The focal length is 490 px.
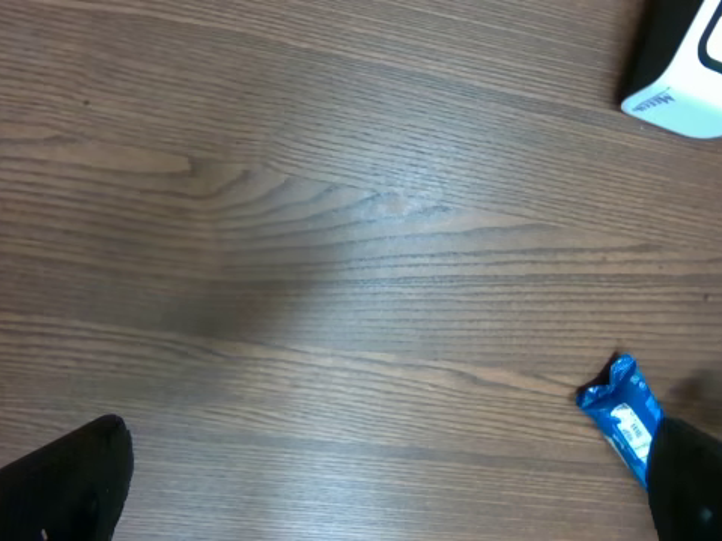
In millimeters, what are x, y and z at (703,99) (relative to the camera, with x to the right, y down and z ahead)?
(235, -117, 321)

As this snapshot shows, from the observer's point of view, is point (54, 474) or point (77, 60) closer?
point (54, 474)

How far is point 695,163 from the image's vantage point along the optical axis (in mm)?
389

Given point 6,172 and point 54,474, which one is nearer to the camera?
point 54,474

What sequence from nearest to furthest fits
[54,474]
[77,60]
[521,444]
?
[54,474]
[77,60]
[521,444]

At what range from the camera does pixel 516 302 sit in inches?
15.11

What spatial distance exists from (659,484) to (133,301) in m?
0.341

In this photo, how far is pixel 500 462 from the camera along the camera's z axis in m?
0.398

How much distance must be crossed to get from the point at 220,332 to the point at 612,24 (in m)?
0.379

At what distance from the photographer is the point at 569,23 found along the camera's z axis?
1.190 ft

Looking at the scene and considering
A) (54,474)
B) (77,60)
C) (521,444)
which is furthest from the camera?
(521,444)

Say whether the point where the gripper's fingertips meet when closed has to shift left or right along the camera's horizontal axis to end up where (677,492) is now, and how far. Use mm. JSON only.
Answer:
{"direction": "right", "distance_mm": 47}

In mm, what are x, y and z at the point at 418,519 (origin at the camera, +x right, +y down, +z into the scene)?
(48, 204, 395)

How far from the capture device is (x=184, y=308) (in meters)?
0.353

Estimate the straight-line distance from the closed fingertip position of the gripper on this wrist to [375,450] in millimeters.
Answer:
307

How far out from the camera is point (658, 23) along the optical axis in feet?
1.178

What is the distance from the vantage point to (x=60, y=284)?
34.1 cm

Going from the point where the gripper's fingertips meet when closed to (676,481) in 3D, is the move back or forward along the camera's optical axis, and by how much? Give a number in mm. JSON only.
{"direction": "back", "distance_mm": 20}

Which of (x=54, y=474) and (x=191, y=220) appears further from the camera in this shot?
(x=191, y=220)

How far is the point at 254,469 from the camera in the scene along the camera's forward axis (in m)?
0.373

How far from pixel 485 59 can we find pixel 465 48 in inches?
0.66

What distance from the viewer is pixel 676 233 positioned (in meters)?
0.394

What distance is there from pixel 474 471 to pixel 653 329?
7.61 inches

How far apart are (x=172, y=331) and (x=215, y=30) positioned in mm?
210

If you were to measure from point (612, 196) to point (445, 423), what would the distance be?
227mm

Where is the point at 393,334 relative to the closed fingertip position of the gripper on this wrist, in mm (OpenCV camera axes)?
(22, 15, 279)

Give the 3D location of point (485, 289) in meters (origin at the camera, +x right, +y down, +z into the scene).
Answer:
(0.097, 0.015, 0.379)
